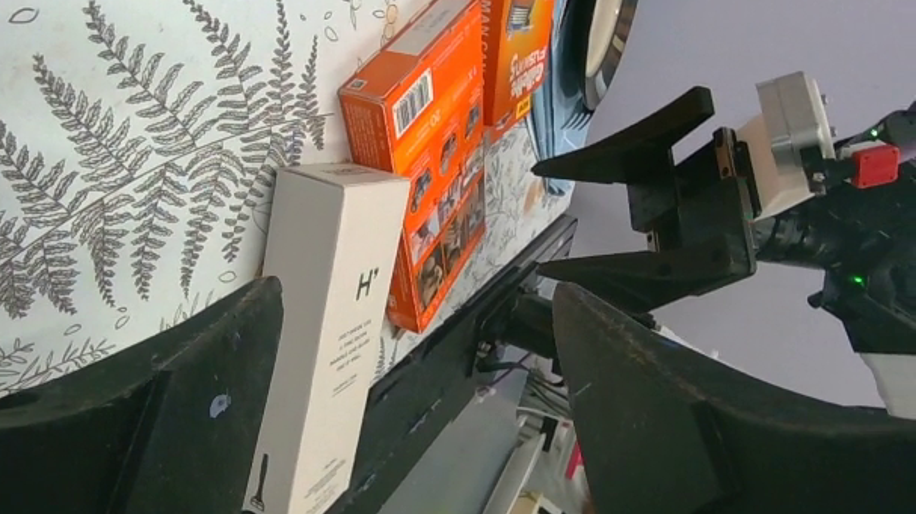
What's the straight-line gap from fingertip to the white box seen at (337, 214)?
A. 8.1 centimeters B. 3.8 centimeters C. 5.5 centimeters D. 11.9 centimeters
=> A. 8.1 centimeters
